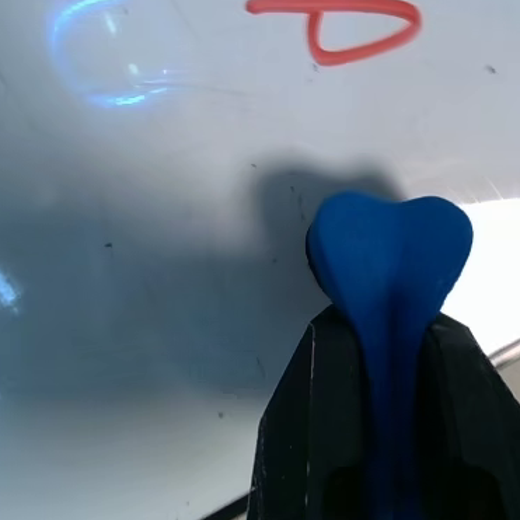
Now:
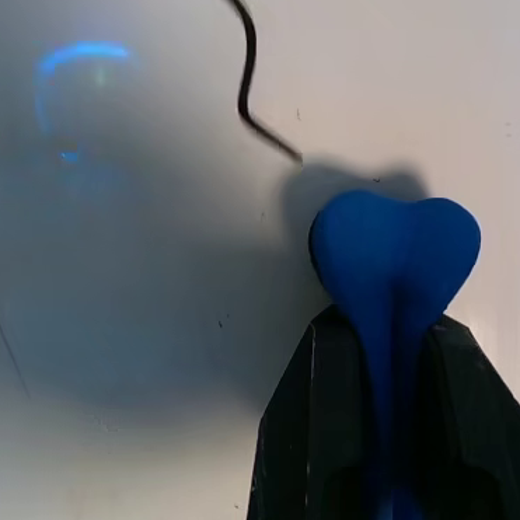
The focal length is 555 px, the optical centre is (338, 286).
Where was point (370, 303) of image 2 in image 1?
moved
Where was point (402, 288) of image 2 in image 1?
moved
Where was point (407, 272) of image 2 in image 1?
moved
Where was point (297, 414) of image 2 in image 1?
on the gripper
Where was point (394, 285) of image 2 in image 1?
moved
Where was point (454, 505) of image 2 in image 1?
on the gripper
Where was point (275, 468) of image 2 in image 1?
on the gripper
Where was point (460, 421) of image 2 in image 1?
on the gripper
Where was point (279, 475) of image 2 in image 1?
on the gripper
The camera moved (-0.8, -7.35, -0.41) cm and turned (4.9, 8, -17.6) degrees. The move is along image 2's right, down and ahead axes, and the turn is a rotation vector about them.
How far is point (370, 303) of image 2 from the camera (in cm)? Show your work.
Same point in image 1: it moved, so can't triangulate
Depth ≈ 11.2 cm
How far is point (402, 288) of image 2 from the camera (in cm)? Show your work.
Same point in image 1: it moved, so can't triangulate
Depth ≈ 11.3 cm
